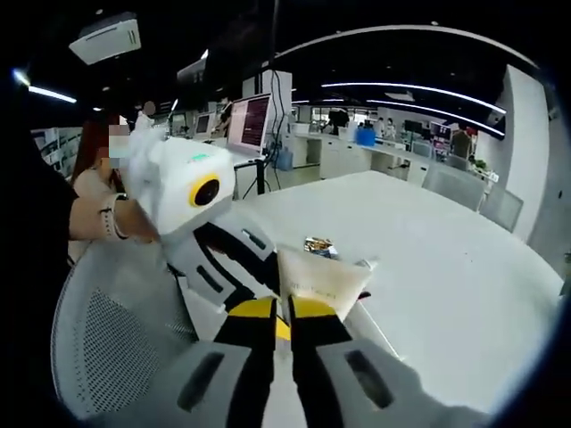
[INFO] the spot at pixel (405, 99) z distance from camera: 396.0cm
[INFO] farther target (the spot at pixel (255, 292), the spot at pixel (262, 140)): The spot at pixel (262, 140)
[INFO] the spot at pixel (319, 205) z-depth: 60.2cm
